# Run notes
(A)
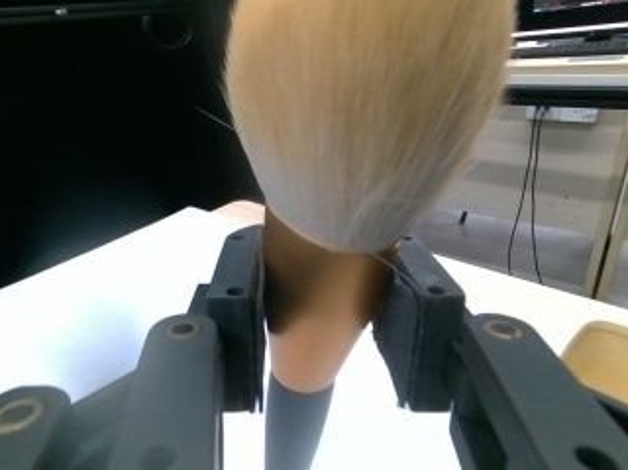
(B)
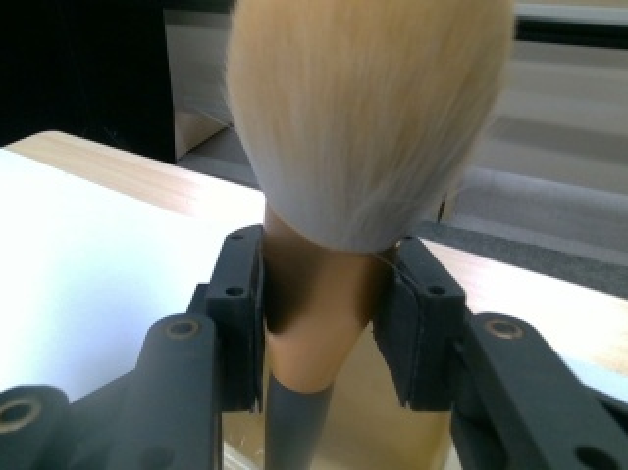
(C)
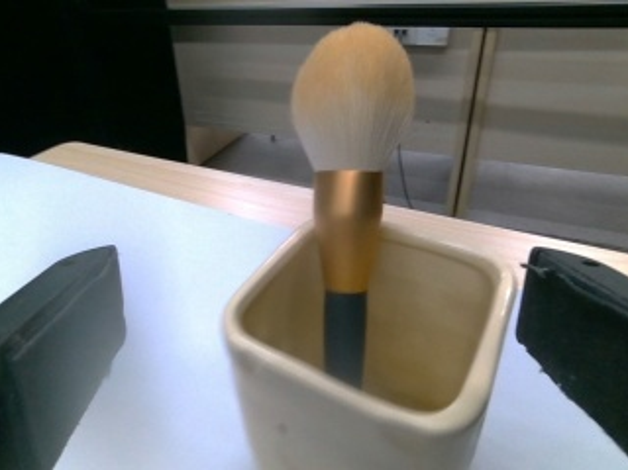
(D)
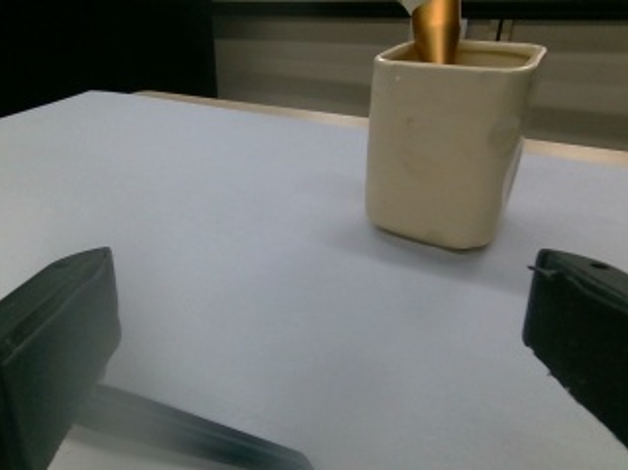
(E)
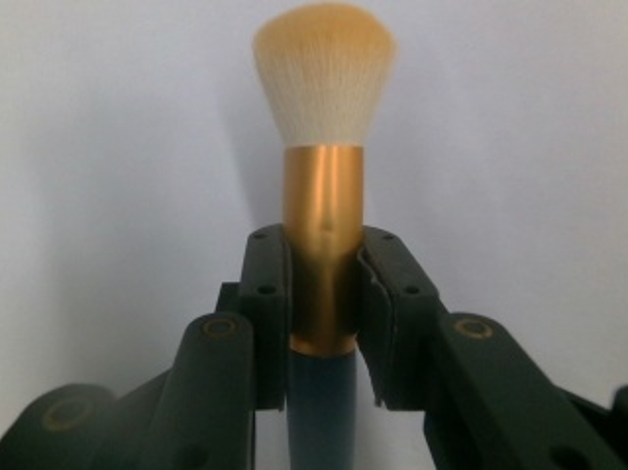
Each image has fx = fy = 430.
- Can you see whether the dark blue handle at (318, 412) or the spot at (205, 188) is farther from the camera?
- the spot at (205, 188)
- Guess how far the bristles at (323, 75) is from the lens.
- 0.07 m
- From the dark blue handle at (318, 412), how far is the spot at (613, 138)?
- 0.13 m
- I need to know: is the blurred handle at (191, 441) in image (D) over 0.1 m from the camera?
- yep
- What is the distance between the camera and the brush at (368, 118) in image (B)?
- 0.06 m
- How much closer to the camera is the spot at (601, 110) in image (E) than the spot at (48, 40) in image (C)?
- 1.03 m
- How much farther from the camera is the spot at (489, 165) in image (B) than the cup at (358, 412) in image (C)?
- 1.26 m
